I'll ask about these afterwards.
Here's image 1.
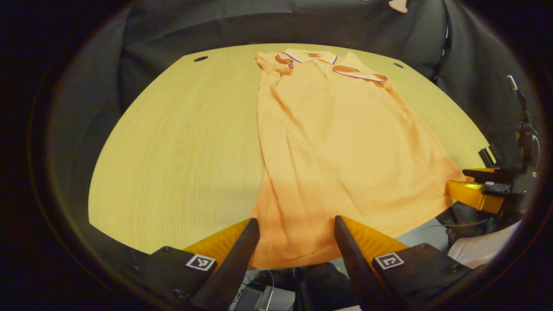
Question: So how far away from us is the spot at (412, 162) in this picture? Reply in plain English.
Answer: I'd estimate 19.1 cm.

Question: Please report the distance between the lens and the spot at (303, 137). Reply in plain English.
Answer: Approximately 23.0 cm.

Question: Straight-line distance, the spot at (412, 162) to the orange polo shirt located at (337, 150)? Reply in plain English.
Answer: 13.0 cm or so.

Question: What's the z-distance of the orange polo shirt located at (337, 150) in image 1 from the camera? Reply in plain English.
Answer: Close to 21.4 cm.

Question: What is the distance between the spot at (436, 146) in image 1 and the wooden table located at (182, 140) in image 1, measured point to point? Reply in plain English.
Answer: Roughly 45.0 cm in a straight line.

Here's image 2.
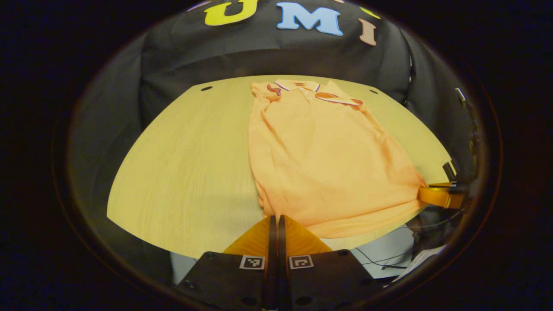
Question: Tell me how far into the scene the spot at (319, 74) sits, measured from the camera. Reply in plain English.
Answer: Estimated at 64.4 cm.

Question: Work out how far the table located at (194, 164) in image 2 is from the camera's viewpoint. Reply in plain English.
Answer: The camera is 21.6 cm from the table located at (194, 164) in image 2.

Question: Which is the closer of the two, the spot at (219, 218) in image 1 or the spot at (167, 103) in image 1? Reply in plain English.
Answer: It looks like the spot at (219, 218) in image 1 is nearer.

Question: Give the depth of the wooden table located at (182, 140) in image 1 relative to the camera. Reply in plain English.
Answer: It's 23.8 cm away.

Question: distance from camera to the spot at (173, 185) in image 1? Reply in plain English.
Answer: It's roughly 19.0 cm from the lens.

